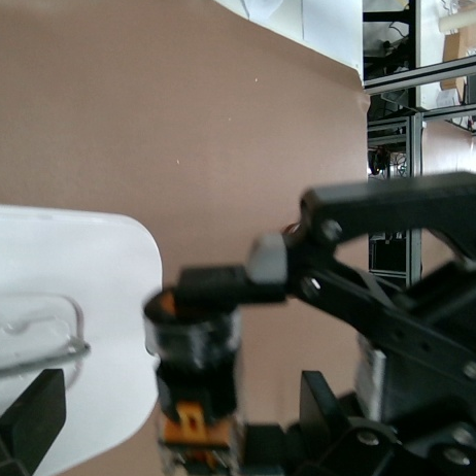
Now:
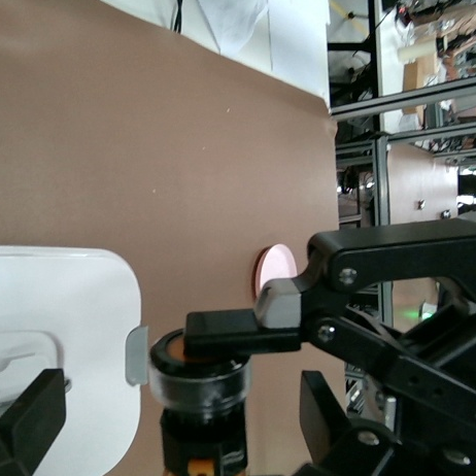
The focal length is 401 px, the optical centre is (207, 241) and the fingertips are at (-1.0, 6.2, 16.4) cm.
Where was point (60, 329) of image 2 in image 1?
[80, 294]
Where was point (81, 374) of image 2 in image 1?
[101, 340]
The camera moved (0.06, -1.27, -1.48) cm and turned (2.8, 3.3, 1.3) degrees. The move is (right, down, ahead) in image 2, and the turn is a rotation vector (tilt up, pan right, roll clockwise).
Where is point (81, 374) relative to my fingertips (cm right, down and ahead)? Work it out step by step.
In image 1: (101, 340)
Lens distortion: small
Corrected for the turn = (101, 340) rotated by (-2.8, -3.3, -1.3) degrees = (77, 366)
Disparity in y = 366 − 374 = -8 px, too small to triangulate
Estimated depth ≈ 38.9 cm
Right of the camera = (x − centre x) × depth / focal length = (81 − 207) × 38.9 / 401 = -12.2 cm
Down from the camera = (y − centre y) × depth / focal length = (374 − 241) × 38.9 / 401 = 12.9 cm
Offset = (right, down, depth) − fingertips = (-12.2, 12.9, 38.9) − (-1.0, 6.2, 16.4) = (-11.2, 6.7, 22.5) cm
Between the fingers? no
